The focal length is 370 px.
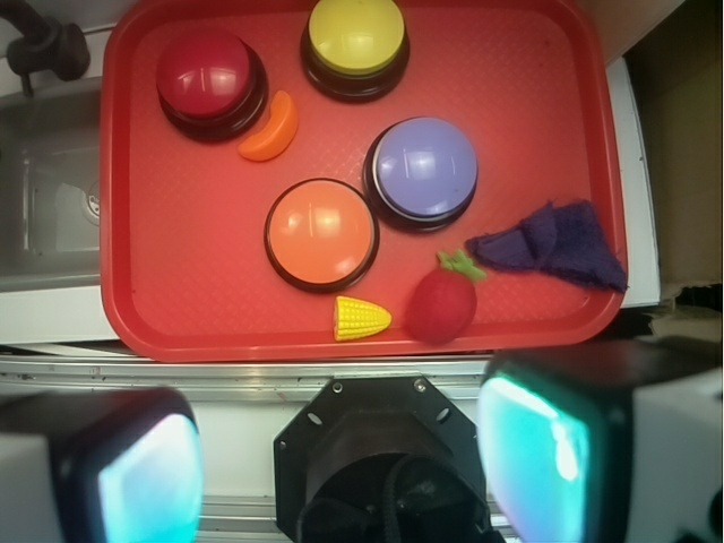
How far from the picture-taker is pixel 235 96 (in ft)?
0.877

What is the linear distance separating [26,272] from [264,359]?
21.0 cm

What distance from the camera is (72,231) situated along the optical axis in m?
0.290

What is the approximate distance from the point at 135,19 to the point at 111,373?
28.7 cm

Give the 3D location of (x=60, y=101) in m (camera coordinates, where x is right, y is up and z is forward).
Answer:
(-0.241, 0.149, 0.294)

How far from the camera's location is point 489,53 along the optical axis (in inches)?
11.93

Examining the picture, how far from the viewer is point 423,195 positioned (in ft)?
0.871

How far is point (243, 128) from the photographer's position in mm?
286

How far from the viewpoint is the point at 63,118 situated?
0.294 metres

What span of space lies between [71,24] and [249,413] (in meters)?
0.349

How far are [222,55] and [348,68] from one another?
0.304 feet

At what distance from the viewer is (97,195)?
0.291 metres

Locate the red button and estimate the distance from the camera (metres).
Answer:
[205, 72], 0.260 metres

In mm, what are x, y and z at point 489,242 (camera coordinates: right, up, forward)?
(109, 26, 277)

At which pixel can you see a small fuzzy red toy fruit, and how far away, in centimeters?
(441, 302), 25.7 centimeters

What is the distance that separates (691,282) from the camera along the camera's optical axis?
28.1 cm
